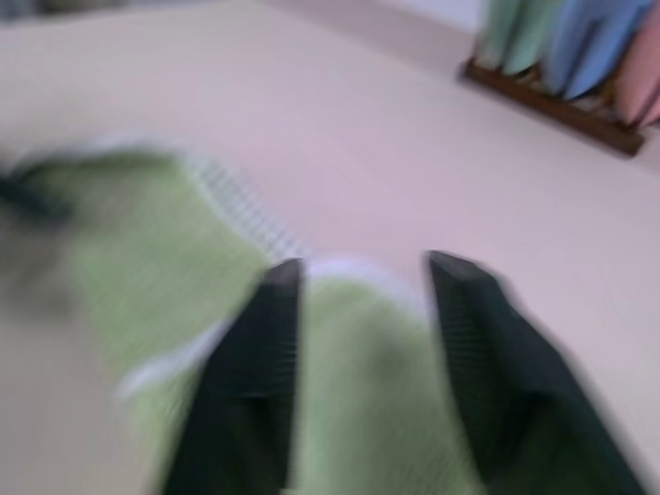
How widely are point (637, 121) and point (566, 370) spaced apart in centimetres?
40.2

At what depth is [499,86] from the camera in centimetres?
43.5

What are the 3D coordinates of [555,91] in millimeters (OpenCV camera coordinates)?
(223, -151, 389)

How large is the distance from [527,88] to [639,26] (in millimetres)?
101

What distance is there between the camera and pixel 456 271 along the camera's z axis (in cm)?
8.3

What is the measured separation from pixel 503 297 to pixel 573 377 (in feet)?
0.056

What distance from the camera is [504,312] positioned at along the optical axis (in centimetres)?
7.0

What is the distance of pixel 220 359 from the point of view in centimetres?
6.6

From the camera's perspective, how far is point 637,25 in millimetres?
322

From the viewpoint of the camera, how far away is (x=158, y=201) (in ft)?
0.870

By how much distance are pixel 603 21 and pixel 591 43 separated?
0.72 inches

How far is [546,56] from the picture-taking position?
386 mm

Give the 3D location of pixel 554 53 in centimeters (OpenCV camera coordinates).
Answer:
(21.5, -18.1, 37.6)

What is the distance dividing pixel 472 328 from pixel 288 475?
43 millimetres

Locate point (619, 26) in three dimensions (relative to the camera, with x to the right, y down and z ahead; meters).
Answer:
(0.240, -0.180, 0.328)

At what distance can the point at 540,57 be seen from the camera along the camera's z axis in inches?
15.41

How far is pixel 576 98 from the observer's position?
1.264ft
